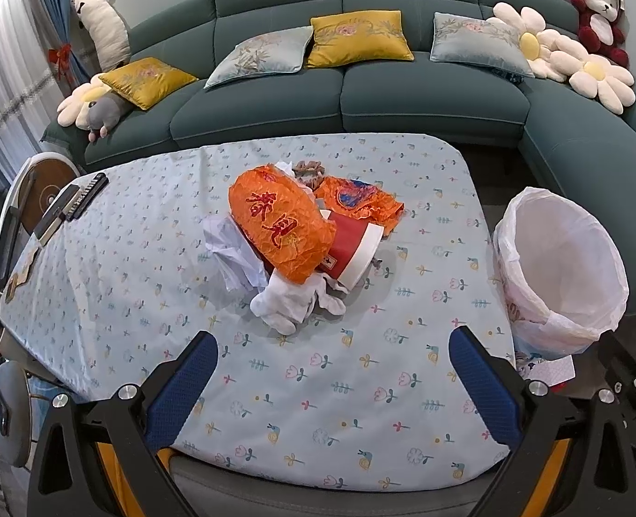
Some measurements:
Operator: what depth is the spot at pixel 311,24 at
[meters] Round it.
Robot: Approx. 1.03m
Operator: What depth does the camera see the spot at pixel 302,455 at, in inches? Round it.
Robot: Approx. 9in
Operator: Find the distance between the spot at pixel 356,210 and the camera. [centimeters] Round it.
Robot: Approx. 38cm
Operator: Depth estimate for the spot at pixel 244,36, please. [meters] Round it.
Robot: Approx. 1.12m
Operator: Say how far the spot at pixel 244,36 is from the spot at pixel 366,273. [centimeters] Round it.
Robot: Approx. 148cm
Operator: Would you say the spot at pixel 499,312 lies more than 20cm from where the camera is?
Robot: Yes
